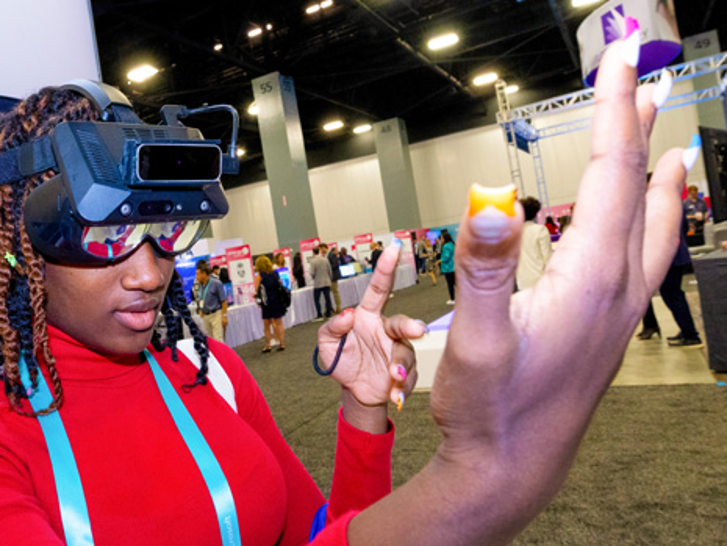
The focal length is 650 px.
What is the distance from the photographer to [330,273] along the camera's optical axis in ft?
49.5

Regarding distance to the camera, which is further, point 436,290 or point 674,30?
point 436,290

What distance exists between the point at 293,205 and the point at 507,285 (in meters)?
16.2

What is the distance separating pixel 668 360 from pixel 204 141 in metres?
6.77

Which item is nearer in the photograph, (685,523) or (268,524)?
(268,524)

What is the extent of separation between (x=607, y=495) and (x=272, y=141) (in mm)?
13741

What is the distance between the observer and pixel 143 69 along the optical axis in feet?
44.2

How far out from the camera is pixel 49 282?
954 mm

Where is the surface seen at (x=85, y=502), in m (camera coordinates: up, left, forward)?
(-0.30, 0.36, 0.79)

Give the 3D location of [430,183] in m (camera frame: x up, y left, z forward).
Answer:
(3.17, -2.23, 25.11)

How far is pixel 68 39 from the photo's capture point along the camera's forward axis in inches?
108

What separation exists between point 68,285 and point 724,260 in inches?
229

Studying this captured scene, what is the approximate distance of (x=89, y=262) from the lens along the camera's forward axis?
89 centimetres

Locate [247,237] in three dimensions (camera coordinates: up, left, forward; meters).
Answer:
(1.47, 4.92, 27.04)

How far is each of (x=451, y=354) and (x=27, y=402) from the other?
69 centimetres

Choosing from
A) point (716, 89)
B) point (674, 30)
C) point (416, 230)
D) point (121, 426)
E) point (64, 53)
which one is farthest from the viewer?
point (416, 230)

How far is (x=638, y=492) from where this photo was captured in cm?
380

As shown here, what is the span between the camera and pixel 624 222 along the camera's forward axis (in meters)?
0.47

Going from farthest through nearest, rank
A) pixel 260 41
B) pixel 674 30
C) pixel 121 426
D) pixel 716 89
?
pixel 260 41
pixel 716 89
pixel 121 426
pixel 674 30

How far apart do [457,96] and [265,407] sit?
77.4 ft

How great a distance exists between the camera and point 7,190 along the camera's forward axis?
95cm

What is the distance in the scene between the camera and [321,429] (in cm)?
554

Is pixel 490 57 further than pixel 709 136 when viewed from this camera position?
Yes
